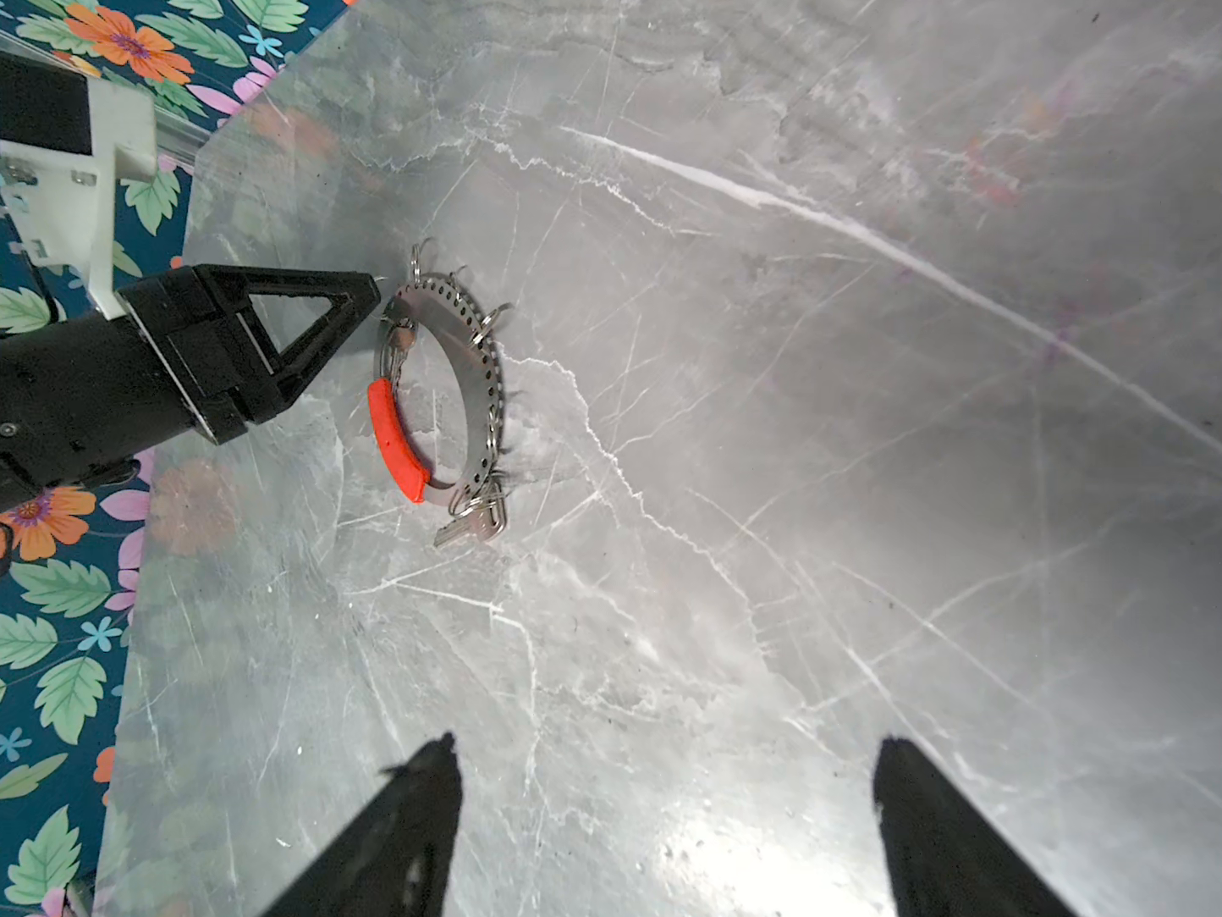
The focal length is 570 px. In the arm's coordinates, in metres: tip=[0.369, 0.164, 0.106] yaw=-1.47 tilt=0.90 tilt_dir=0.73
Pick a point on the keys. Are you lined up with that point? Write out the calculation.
Keys: at (470, 527)
Spot straight below the gripper: (843, 683)
Error right in the image ≈ -0.172 m
Error up in the image ≈ 0.051 m
Image right, in the arm's axes = (cos(yaw), sin(yaw)) = (cos(-1.47), sin(-1.47)) = (0.101, -0.995)
Image up, in the arm's axes = (-sin(yaw), cos(yaw)) = (0.995, 0.101)
Move = error right × image right + error up × image up = -0.172 × (0.101, -0.995) + 0.051 × (0.995, 0.101) = (0.033, 0.176) m
Goal = tip + move = (0.369, 0.164) + (0.033, 0.176) = (0.402, 0.340) m
Length of the move = √(0.033² + 0.176²) = 0.179 m
Lined up (within 0.02 m)? 0.179 ≥ 0.02, so no
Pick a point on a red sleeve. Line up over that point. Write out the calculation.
Red sleeve: at (394, 440)
Spot straight below the gripper: (843, 683)
Error right in the image ≈ -0.230 m
Error up in the image ≈ 0.097 m
Image right, in the arm's axes = (cos(yaw), sin(yaw)) = (cos(-1.47), sin(-1.47)) = (0.101, -0.995)
Image up, in the arm's axes = (-sin(yaw), cos(yaw)) = (0.995, 0.101)
Move = error right × image right + error up × image up = -0.230 × (0.101, -0.995) + 0.097 × (0.995, 0.101) = (0.073, 0.239) m
Goal = tip + move = (0.369, 0.164) + (0.073, 0.239) = (0.442, 0.403) m
Length of the move = √(0.073² + 0.239²) = 0.250 m
Lined up to begin with (within 0.02 m)? 0.250 ≥ 0.02, so no
